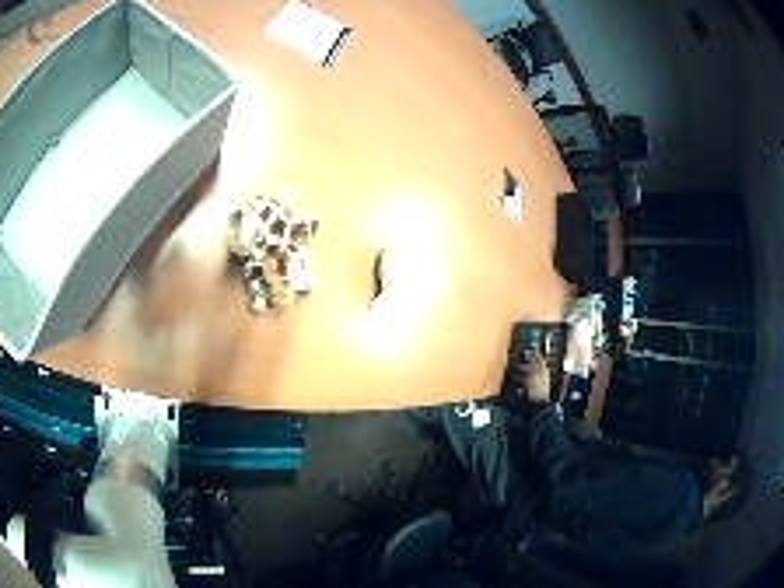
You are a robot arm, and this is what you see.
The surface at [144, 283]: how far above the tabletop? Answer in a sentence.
Its height is 0 millimeters.
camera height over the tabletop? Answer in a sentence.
The camera is at 403 millimeters.
